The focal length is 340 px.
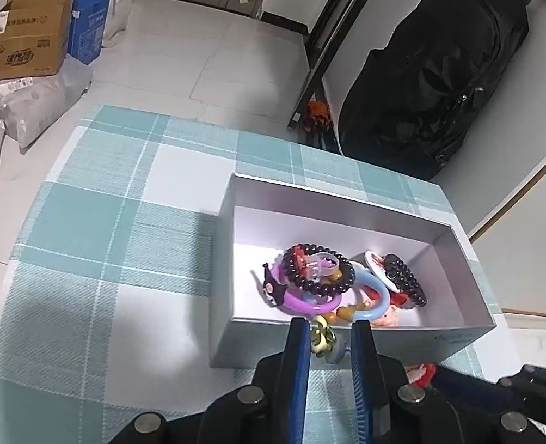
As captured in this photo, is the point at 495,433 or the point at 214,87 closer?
the point at 495,433

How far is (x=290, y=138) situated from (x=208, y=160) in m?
0.93

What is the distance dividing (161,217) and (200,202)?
0.118ft

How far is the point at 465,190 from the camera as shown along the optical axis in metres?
0.53

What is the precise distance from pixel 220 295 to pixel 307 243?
0.10m

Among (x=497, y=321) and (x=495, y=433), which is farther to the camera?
(x=497, y=321)

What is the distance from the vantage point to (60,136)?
0.82m

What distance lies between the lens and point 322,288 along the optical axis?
0.21 metres

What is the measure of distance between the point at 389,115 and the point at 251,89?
93.9cm

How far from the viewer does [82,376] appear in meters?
0.15

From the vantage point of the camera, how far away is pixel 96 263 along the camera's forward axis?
0.20 metres

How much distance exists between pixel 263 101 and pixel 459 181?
3.127ft

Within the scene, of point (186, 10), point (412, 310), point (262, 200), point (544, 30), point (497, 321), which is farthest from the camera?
point (186, 10)

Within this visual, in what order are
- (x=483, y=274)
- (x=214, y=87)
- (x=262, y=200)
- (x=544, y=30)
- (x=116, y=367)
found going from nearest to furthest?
(x=116, y=367) → (x=262, y=200) → (x=483, y=274) → (x=544, y=30) → (x=214, y=87)

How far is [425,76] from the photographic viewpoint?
1.522ft

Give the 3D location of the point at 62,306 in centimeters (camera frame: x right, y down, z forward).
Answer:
(-12.7, 4.6, 16.7)

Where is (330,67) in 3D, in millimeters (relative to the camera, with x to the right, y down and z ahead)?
(235, -701, 1393)

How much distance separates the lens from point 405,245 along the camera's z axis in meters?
0.26

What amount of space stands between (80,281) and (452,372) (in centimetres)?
21.9

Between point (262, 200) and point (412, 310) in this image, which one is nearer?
point (262, 200)

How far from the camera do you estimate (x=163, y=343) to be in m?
0.18

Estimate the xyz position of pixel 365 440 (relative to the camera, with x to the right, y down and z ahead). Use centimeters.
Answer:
(2.0, 5.1, 6.5)

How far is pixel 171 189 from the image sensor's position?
0.852 feet
